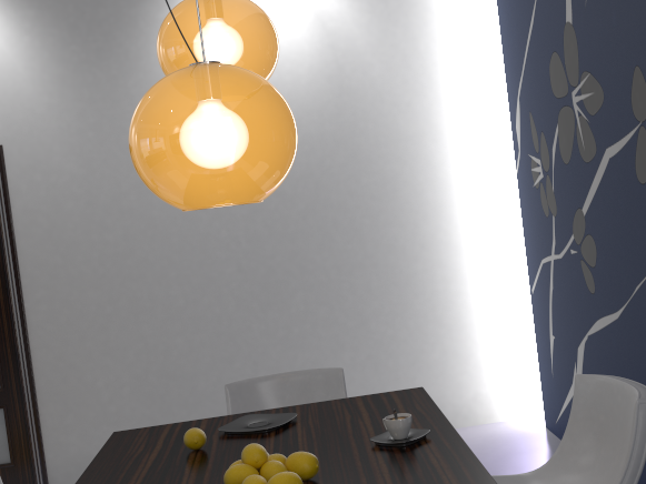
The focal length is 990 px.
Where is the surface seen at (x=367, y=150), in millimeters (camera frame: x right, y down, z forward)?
(274, -563, 6042)

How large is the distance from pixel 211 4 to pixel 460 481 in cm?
148

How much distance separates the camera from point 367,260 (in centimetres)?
607

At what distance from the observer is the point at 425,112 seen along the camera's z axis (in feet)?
19.8

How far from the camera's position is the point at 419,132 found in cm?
605

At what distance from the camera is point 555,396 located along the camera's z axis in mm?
5518

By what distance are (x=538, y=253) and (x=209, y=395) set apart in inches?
85.0

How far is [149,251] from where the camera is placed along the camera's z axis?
19.7 feet

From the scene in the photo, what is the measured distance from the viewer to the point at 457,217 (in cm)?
608

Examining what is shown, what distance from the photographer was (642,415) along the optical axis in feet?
9.58

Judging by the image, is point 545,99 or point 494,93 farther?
point 494,93

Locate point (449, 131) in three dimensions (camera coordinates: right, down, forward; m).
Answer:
(0.78, -0.69, 6.06)

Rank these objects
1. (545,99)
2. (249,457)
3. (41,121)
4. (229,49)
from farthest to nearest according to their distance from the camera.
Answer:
(41,121) → (545,99) → (229,49) → (249,457)

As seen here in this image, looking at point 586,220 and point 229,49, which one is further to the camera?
point 586,220

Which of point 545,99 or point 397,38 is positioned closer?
point 545,99

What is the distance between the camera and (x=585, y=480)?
3197mm

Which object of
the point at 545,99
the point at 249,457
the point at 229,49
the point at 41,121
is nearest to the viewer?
the point at 249,457

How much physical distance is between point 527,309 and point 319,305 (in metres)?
1.30

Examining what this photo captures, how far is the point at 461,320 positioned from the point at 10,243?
273 centimetres

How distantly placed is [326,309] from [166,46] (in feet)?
11.1

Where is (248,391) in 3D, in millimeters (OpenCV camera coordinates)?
(-310, 629, 4204)

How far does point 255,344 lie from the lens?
606cm

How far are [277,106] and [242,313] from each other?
4058mm
